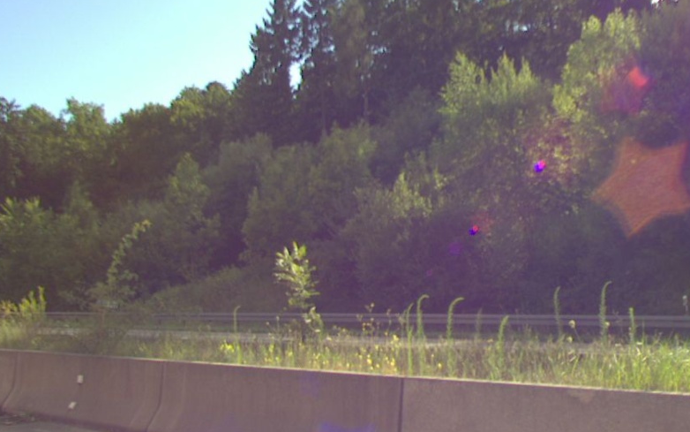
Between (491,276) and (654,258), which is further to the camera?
(491,276)

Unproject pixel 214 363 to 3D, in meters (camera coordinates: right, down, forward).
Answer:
(-1.38, 1.54, 9.41)

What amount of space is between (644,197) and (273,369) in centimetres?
2094

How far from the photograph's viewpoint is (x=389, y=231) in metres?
33.8

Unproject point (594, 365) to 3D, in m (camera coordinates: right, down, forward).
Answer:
(2.09, 1.21, 7.19)

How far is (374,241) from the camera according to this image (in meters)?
33.9

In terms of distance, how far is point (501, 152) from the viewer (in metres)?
32.3

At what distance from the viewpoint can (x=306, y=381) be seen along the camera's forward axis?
26.5 feet

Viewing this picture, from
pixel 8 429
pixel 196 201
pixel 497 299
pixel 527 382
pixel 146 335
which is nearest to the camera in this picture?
pixel 527 382

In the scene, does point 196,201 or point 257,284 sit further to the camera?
point 196,201

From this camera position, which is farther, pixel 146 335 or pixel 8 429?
pixel 146 335

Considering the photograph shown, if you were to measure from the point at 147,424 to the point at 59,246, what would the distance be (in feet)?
163

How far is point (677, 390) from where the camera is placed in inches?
234

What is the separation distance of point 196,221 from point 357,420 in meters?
43.1

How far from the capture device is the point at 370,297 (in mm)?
35689

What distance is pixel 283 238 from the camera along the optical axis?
44.2 m

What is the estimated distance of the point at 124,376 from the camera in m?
10.3

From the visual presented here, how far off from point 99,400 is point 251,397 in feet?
9.30

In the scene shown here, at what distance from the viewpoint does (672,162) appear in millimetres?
26402

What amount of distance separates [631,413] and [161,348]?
6755 millimetres

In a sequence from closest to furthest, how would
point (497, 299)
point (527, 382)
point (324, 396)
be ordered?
point (527, 382) < point (324, 396) < point (497, 299)

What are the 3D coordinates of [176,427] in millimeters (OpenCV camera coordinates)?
(-1752, 2152, 9178)

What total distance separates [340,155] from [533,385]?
35.0 metres
